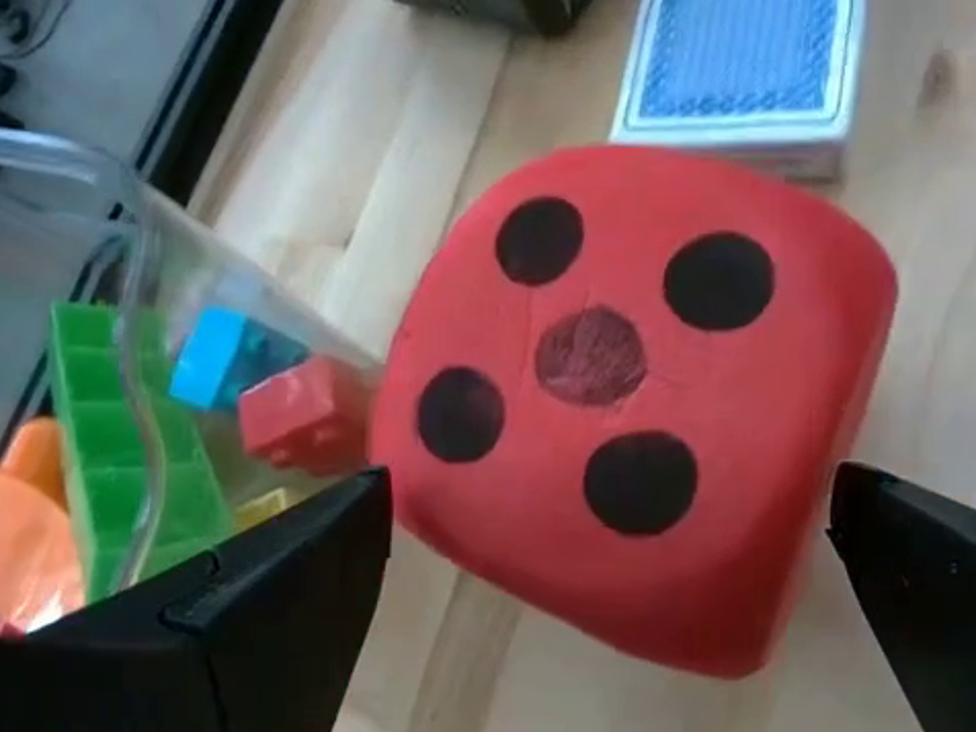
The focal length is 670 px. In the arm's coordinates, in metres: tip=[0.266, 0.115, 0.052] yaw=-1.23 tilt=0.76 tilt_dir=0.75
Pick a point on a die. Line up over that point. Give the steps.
Die: pixel (610, 390)
Going straight down, the gripper lands at: (616, 491)
Error right in the picture ≈ 0.003 m
Error up in the picture ≈ 0.014 m
Picture right, in the arm's axes = (cos(yaw), sin(yaw)) = (cos(-1.23), sin(-1.23)) = (0.334, -0.942)
Picture up, in the arm's axes = (-sin(yaw), cos(yaw)) = (0.942, 0.334)
Move = error right × picture right + error up × picture up = 0.003 × (0.334, -0.942) + 0.014 × (0.942, 0.334) = (0.014, 0.002) m
Target = tip + move = (0.266, 0.115) + (0.014, 0.002) = (0.280, 0.117) m
Distance to move = √(0.014² + 0.002²) = 0.014 m
Already lined up (within 0.02 m)? 0.014 < 0.02, so yes
